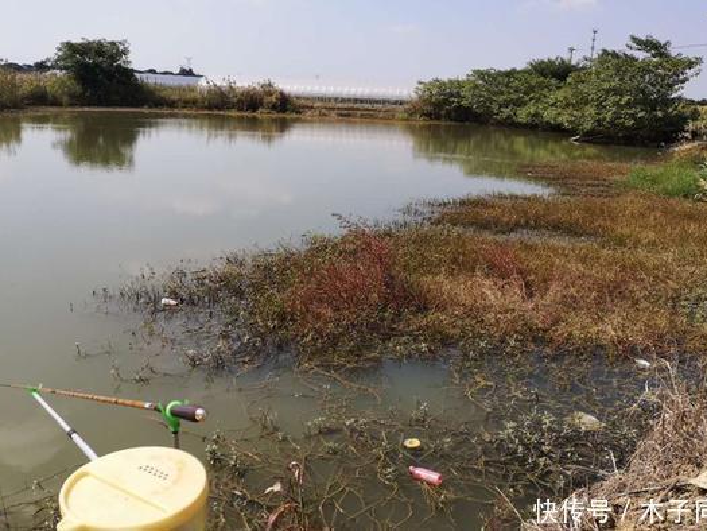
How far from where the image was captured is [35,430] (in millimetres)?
4505

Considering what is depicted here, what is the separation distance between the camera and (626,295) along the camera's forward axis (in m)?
6.97

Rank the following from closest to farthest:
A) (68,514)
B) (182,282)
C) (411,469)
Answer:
(68,514)
(411,469)
(182,282)

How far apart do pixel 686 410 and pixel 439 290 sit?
350 cm

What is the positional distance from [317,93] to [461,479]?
43129 millimetres

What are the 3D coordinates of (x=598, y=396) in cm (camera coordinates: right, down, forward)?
(201, 108, 499)

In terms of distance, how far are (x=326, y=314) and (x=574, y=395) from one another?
7.95ft

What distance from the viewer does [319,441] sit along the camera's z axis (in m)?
4.35

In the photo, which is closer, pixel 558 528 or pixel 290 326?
pixel 558 528

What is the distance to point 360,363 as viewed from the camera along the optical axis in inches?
217

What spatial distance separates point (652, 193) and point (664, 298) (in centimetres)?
801

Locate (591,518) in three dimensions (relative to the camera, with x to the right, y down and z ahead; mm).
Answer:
(1140, 1207, 2909)

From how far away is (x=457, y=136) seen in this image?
29.4 m

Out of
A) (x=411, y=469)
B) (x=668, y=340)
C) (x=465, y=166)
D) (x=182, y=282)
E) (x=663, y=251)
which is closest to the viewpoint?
(x=411, y=469)

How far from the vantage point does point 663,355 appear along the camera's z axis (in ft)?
18.7

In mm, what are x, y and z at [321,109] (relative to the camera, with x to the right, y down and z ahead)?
(-1995, -9674, 38480)

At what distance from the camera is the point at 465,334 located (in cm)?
602

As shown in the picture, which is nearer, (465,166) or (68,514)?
(68,514)

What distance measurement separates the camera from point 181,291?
700 cm

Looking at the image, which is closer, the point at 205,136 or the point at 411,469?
the point at 411,469

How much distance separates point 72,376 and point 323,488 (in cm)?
261

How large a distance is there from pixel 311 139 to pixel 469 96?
16407 mm

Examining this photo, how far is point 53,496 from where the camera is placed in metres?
3.80
